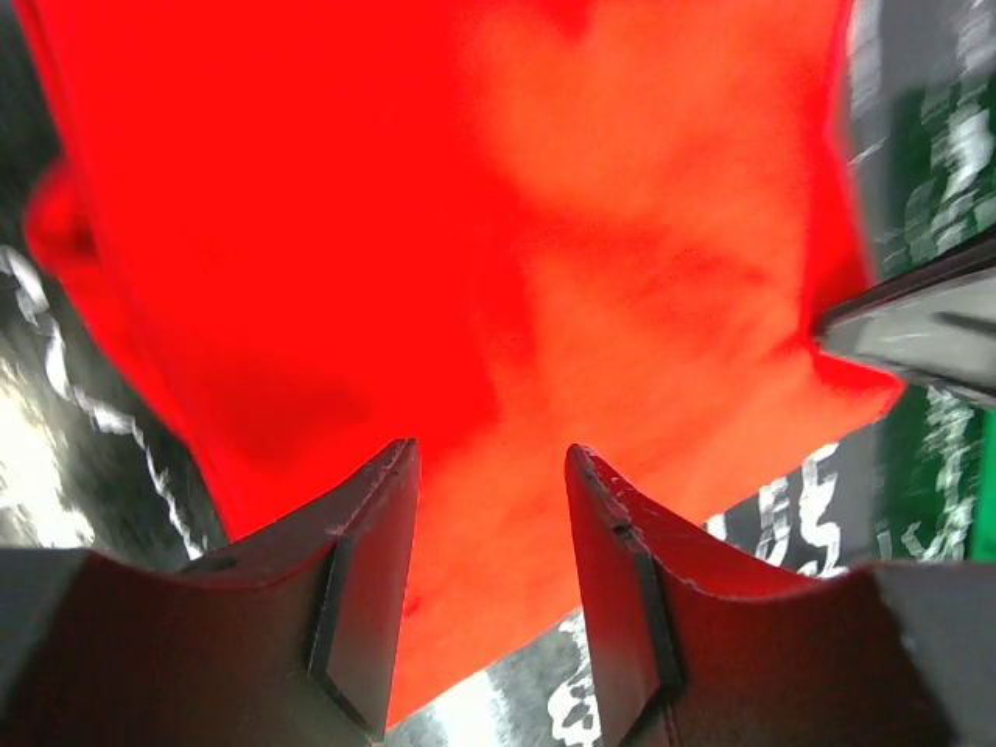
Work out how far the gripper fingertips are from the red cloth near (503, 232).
Roughly 6.3 centimetres.

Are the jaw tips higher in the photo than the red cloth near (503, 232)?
No.

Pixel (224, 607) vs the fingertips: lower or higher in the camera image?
Lower.

